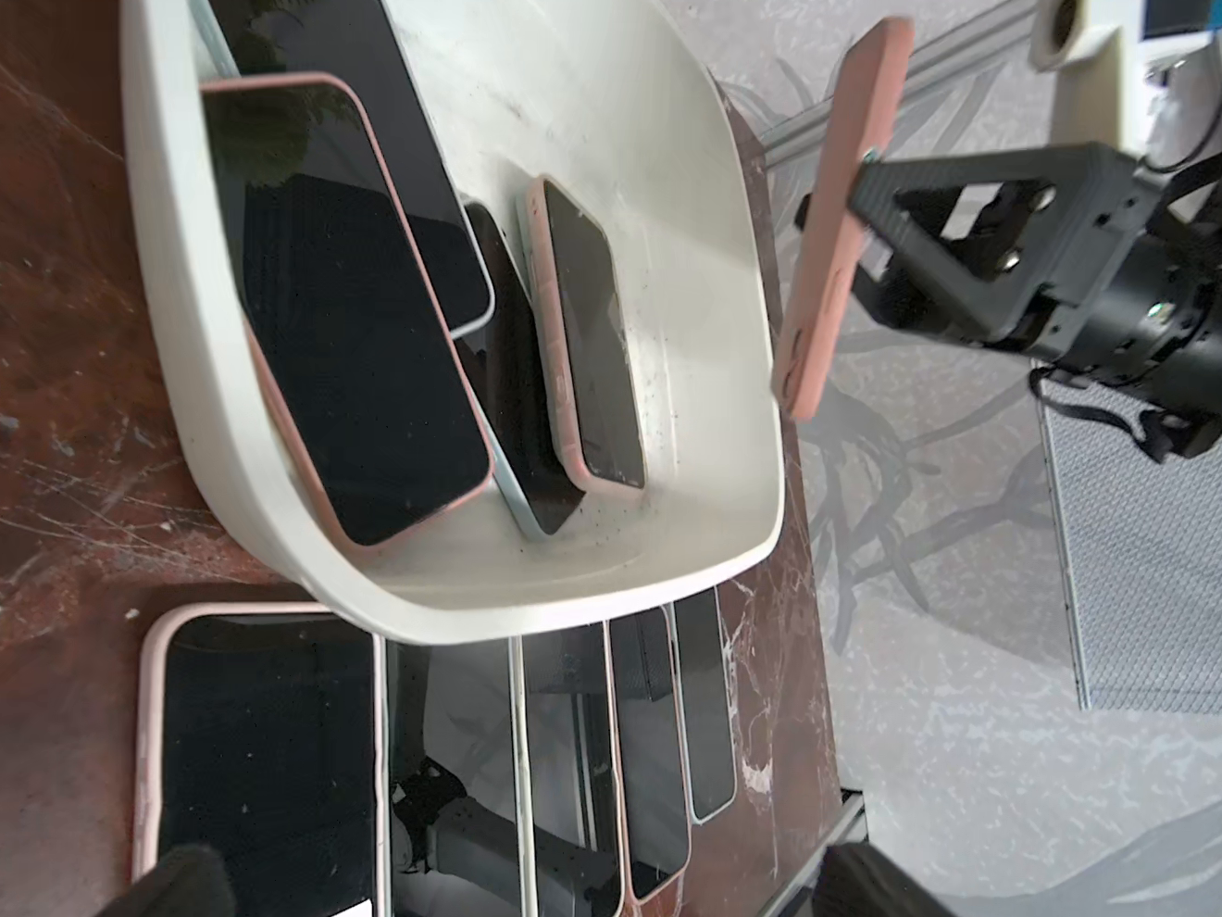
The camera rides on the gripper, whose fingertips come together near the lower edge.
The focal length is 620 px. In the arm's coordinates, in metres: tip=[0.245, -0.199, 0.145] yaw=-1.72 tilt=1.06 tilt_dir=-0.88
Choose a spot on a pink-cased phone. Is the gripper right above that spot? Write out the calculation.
Pink-cased phone: pixel (871, 78)
Spot straight below the gripper: (178, 795)
Gap right in the picture: about 0.157 m
Gap up in the picture: about 0.239 m
Picture right, in the arm's axes = (cos(yaw), sin(yaw)) = (cos(-1.72), sin(-1.72)) = (-0.149, -0.989)
Picture up, in the arm's axes = (-sin(yaw), cos(yaw)) = (0.989, -0.149)
Move = gap right * picture right + gap up * picture up = 0.157 * (-0.149, -0.989) + 0.239 * (0.989, -0.149) = (0.213, -0.191) m
Goal = tip + move = (0.245, -0.199) + (0.213, -0.191) = (0.458, -0.390) m
Distance to move = sqrt(0.213^2 + (-0.191)^2) = 0.286 m
Lined up (within 0.02 m)? 0.286 >= 0.02, so no
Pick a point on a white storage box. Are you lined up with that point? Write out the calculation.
White storage box: pixel (563, 85)
Spot straight below the gripper: (178, 795)
Gap right in the picture: about 0.157 m
Gap up in the picture: about 0.337 m
Picture right, in the arm's axes = (cos(yaw), sin(yaw)) = (cos(-1.72), sin(-1.72)) = (-0.149, -0.989)
Picture up, in the arm's axes = (-sin(yaw), cos(yaw)) = (0.989, -0.149)
Move = gap right * picture right + gap up * picture up = 0.157 * (-0.149, -0.989) + 0.337 * (0.989, -0.149) = (0.310, -0.205) m
Goal = tip + move = (0.245, -0.199) + (0.310, -0.205) = (0.555, -0.404) m
Distance to move = sqrt(0.310^2 + (-0.205)^2) = 0.372 m
Lined up (within 0.02 m)? 0.372 >= 0.02, so no
